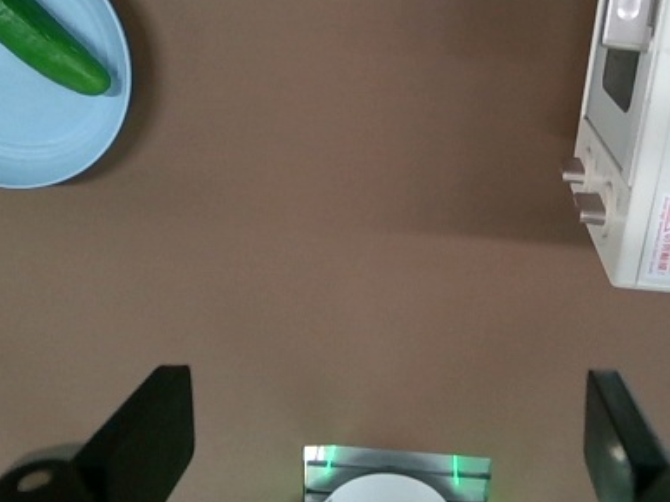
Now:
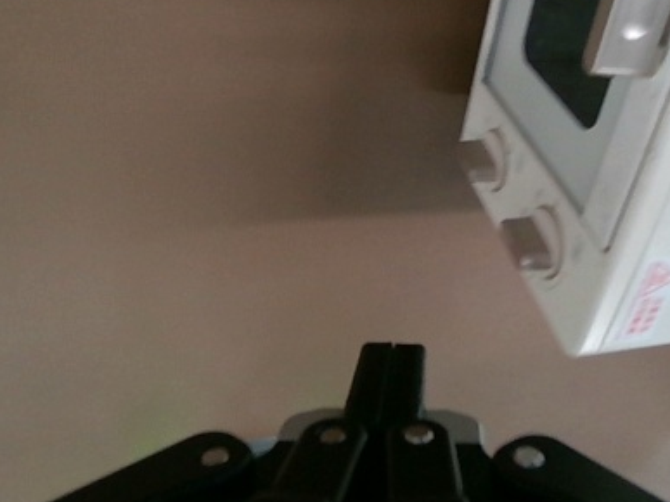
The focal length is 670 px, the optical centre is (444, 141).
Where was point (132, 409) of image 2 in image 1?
[308, 389]
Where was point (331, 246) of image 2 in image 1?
[470, 264]
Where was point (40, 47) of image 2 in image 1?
[290, 80]
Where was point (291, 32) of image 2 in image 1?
[446, 80]
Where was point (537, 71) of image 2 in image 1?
[607, 92]
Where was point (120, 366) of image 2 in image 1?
[305, 344]
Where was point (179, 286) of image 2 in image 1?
[354, 279]
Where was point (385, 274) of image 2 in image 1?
[515, 300]
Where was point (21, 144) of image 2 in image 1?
[269, 147]
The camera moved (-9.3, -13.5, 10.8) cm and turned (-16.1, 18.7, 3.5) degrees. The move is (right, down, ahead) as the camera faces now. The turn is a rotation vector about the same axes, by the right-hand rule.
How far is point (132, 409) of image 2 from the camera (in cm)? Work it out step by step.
Same point in image 1: (308, 389)
Lens distortion: small
With the camera's turn undone = (308, 389) rotated by (16.1, -18.7, -3.5) degrees = (84, 221)
Shift in y = 221 - 409 = -188 px
Pixels from centre = 221 - 141 = 80 px
Depth = (focal length * move down - pixels from centre * move ahead) / shift = (670 * (-13.5) - 80 * 10.8) / (-188) = (-9045 - 864) / (-188) = -9909 / (-188) = 52.7 cm
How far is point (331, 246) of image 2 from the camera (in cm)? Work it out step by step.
Same point in image 1: (470, 264)
Lens distortion: small
With the camera's turn undone = (470, 264) rotated by (16.1, -18.7, -3.5) degrees = (247, 79)
Shift in y = 79 - 246 = -167 px
Pixels from centre = 79 - 141 = -62 px
Depth = (focal length * move down - pixels from centre * move ahead) / shift = (670 * (-13.5) - (-62) * 10.8) / (-167) = (-9045 - (-669.6)) / (-167) = -8375.4 / (-167) = 50.2 cm
